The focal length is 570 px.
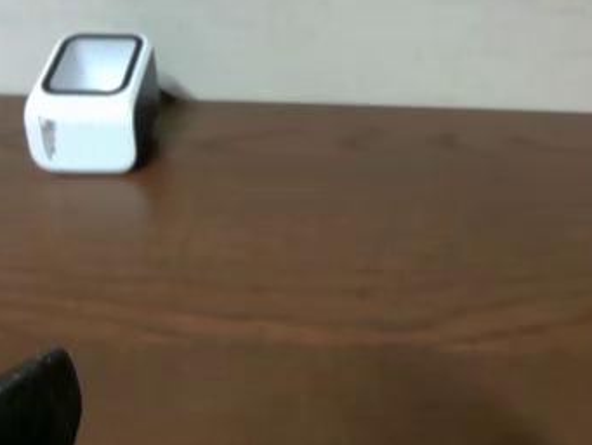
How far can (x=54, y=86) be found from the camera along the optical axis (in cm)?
47.2

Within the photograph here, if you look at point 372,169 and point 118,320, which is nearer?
point 118,320

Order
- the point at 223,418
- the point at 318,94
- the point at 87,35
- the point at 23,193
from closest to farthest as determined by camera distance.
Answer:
the point at 223,418
the point at 23,193
the point at 87,35
the point at 318,94

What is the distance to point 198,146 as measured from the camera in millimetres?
524

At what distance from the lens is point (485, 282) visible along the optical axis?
1.181ft

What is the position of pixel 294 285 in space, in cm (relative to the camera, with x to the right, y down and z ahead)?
(0.0, 4.0, 36.4)

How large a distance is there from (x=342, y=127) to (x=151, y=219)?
8.57 inches

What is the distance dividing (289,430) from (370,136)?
1.065ft

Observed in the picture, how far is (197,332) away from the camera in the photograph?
334mm

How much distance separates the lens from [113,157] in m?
0.47

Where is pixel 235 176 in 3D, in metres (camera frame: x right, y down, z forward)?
(-0.050, -0.039, 0.481)

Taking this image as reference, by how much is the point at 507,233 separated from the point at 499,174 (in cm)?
8.7

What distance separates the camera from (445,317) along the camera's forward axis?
33.6 centimetres

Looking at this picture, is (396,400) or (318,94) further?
(318,94)

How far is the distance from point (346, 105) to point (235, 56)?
0.414ft

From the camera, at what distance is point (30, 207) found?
0.45 m

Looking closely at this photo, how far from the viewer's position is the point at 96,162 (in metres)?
0.48

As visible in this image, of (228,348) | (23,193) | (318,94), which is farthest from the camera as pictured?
(318,94)

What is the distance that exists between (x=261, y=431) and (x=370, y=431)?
0.05 metres

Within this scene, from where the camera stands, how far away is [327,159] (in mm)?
501

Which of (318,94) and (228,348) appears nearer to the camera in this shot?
(228,348)

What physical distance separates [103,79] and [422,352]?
34.5 cm

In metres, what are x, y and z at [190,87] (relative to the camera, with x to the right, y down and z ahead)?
(-0.111, -0.143, 0.605)
